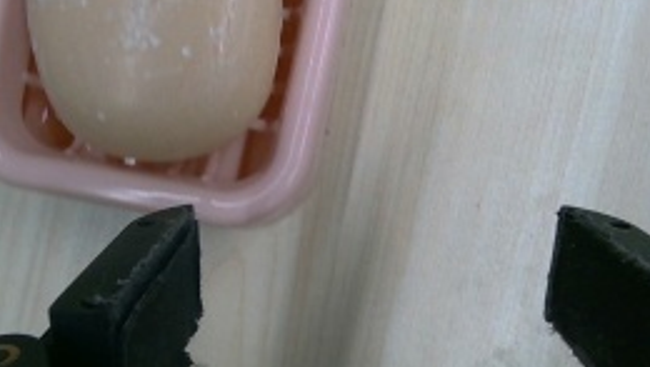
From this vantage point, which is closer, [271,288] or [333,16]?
[333,16]

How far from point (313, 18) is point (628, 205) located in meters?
0.106

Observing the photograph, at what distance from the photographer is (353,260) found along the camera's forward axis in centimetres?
15.7

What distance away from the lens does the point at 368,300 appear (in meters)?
0.156

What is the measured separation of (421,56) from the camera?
0.159m

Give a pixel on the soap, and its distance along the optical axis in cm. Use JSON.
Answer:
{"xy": [153, 26], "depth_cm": 11.5}

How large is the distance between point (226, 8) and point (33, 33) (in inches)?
1.72

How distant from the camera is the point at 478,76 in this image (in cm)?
15.9

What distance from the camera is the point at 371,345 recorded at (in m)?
0.156

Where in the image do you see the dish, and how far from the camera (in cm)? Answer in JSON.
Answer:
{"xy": [298, 143], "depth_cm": 12.6}

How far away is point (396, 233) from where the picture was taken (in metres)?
0.157

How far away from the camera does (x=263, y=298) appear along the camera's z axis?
15.6 cm

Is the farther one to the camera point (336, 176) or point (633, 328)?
point (336, 176)

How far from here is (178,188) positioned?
0.126 m

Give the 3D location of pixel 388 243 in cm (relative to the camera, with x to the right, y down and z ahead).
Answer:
(1.8, 1.7, 15.7)

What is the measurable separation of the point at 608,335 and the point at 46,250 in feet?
0.477

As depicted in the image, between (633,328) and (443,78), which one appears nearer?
(633,328)

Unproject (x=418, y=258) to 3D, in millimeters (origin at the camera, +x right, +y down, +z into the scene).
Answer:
(27, 22, 157)

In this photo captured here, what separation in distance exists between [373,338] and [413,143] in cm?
5.8
